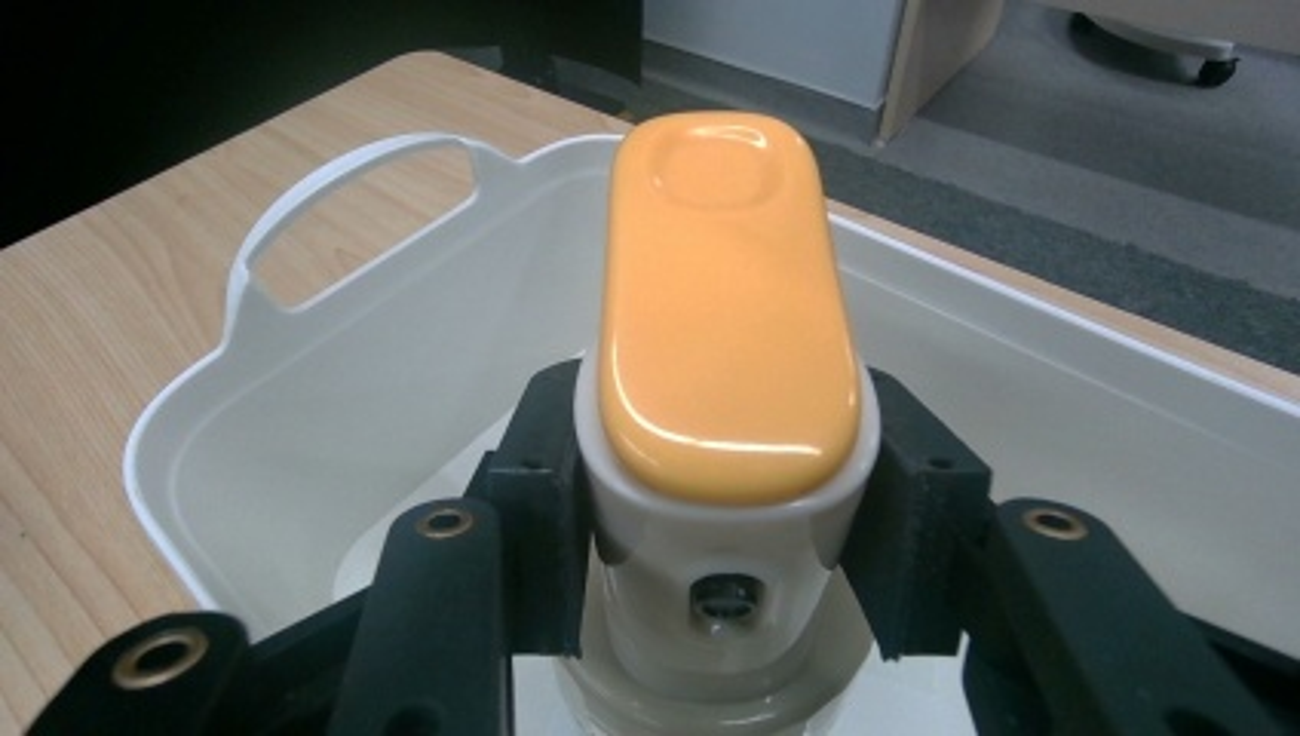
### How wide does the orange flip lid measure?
2.7 cm.

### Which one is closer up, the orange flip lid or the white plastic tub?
The orange flip lid.

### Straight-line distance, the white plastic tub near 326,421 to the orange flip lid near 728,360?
16.7 cm.

